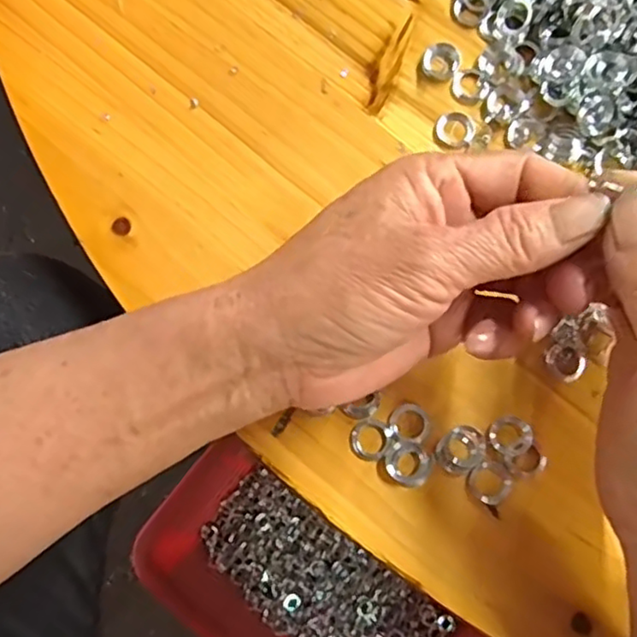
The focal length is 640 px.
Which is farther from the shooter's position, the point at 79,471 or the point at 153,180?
the point at 153,180

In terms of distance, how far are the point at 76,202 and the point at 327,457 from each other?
0.159m

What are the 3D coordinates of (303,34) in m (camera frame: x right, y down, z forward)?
(-0.007, -0.136, 0.309)

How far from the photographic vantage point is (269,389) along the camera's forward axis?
21.5cm

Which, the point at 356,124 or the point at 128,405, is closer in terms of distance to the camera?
the point at 128,405

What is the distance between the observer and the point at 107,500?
0.796 feet

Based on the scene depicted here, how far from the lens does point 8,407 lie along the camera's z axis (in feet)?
0.709

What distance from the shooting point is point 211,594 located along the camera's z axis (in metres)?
0.670

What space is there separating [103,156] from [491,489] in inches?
8.89

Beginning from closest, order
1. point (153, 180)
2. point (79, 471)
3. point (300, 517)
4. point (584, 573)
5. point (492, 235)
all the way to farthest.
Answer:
point (492, 235) → point (79, 471) → point (584, 573) → point (153, 180) → point (300, 517)

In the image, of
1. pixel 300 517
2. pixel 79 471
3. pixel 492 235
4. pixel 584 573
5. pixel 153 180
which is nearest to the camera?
pixel 492 235

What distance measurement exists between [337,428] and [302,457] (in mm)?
19

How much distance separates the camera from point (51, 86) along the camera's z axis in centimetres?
30.4

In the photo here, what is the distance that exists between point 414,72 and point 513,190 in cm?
11.8

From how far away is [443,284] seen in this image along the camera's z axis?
0.192m

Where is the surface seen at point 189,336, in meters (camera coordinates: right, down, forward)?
(-0.041, 0.006, 0.206)

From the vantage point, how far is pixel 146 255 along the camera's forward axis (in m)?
0.293

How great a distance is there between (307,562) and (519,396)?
49.0 cm

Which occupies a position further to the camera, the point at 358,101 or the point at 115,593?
the point at 115,593

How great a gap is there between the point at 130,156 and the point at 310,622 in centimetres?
56.1

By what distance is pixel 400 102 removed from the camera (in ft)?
0.994

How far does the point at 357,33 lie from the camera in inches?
12.15

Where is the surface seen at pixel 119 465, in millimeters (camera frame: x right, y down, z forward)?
(-70, 51, 226)
